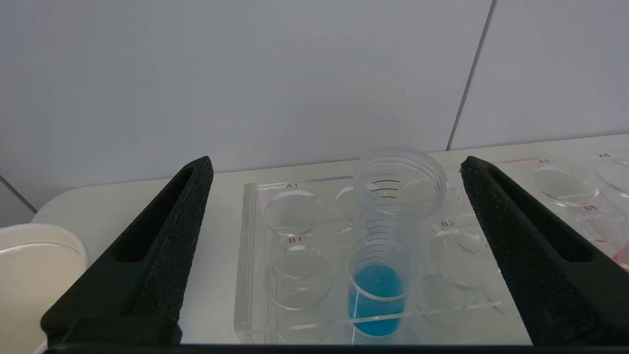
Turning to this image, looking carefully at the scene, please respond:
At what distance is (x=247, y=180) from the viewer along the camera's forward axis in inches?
11.39

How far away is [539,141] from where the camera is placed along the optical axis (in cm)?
31.1

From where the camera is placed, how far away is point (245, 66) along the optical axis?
0.750ft

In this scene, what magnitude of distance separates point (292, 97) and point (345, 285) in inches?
5.74

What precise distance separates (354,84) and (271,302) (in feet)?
0.547

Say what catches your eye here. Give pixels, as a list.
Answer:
- blue test tube [378, 295]

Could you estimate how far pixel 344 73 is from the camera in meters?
0.239

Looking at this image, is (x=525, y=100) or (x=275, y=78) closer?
(x=275, y=78)

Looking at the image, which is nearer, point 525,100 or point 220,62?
point 220,62

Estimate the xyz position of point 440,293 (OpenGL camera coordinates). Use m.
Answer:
(0.080, -0.074, -0.195)

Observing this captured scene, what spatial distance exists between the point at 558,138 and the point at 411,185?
0.724 ft

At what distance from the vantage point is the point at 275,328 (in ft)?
0.577

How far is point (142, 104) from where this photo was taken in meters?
0.242

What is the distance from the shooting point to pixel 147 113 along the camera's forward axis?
0.247 meters

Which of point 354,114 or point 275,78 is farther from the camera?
point 354,114

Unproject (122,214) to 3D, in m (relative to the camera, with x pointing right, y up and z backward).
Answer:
(-0.161, -0.034, -0.268)

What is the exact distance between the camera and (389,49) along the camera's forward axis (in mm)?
230

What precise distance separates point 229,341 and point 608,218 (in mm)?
250
